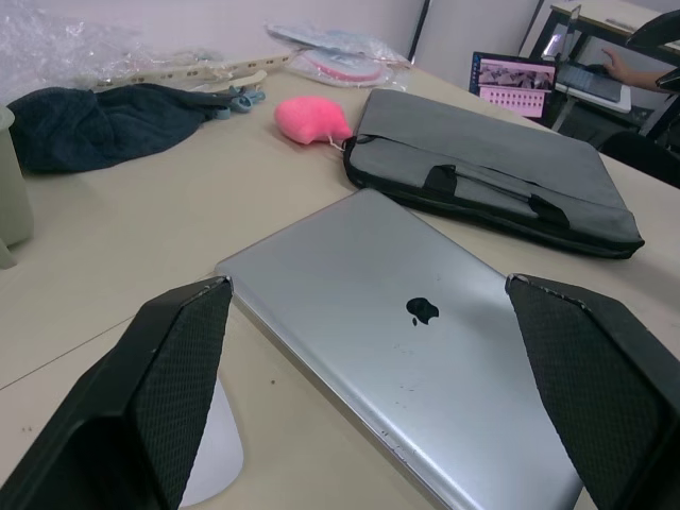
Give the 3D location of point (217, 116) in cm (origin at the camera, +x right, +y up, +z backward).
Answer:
(-17.1, 19.5, -59.1)

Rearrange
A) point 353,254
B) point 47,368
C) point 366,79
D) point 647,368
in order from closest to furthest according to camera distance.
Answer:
1. point 647,368
2. point 47,368
3. point 353,254
4. point 366,79

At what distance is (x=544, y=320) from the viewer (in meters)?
0.085

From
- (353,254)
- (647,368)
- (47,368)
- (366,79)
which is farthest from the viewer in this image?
(366,79)

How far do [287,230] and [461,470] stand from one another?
275 millimetres

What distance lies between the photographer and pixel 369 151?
0.532m

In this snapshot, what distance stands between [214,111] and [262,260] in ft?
0.922

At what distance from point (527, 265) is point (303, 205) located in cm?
26.2

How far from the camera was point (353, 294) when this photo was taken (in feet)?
1.289

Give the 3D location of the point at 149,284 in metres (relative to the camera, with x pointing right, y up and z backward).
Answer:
(-0.166, -0.027, -0.367)

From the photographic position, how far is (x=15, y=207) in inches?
13.38

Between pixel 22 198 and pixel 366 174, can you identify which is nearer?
pixel 22 198

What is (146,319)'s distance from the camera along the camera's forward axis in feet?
0.239

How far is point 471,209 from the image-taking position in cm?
48.3

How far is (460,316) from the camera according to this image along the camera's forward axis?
392 mm

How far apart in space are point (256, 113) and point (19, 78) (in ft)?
0.963

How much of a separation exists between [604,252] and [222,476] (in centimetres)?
46.6

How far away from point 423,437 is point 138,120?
453mm

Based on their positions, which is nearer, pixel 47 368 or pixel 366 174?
pixel 47 368

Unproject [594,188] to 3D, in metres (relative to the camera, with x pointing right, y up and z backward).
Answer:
(0.350, 0.089, -0.562)

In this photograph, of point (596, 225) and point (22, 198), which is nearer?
point (22, 198)

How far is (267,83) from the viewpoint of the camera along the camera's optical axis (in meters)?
0.705

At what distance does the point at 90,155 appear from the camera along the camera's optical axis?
0.462 meters
